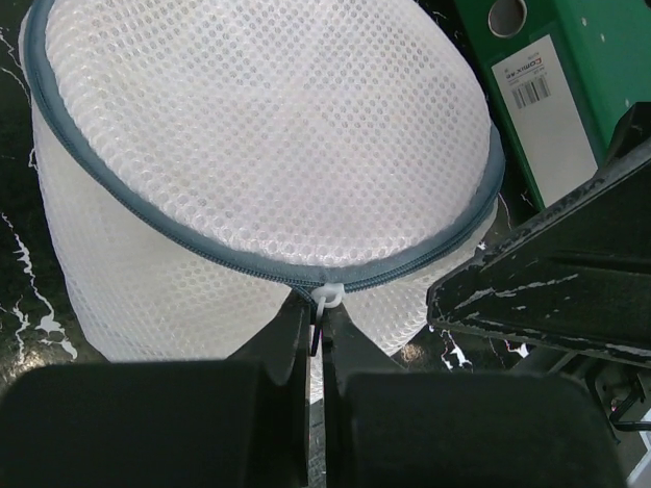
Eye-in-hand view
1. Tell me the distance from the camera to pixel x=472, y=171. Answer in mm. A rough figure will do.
159mm.
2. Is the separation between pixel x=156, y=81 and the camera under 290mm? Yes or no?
Yes.
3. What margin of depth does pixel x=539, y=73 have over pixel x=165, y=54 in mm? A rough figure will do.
160mm.
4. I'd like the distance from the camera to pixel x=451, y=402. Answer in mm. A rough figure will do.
32mm.
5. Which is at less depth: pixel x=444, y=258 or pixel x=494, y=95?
Pixel x=444, y=258.
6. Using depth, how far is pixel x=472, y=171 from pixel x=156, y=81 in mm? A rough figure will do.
119mm.
